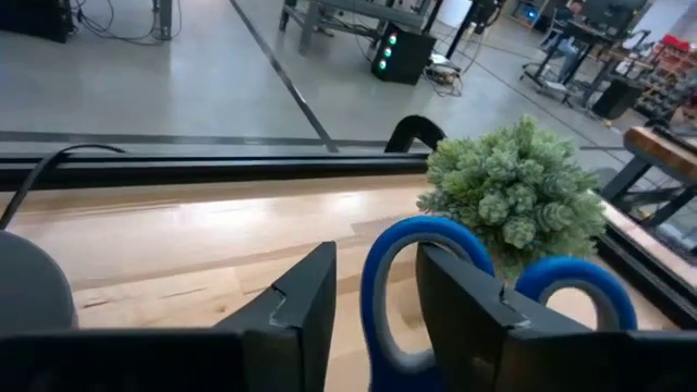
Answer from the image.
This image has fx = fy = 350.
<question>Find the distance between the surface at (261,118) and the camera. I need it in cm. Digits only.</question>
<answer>226.4</answer>
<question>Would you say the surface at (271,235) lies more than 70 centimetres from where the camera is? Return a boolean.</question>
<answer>false</answer>
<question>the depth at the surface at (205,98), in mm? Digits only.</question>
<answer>2224</answer>
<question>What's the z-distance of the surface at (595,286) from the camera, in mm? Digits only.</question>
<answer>97</answer>
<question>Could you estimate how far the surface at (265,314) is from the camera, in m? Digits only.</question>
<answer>0.062</answer>
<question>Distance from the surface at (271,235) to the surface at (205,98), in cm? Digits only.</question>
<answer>221.1</answer>
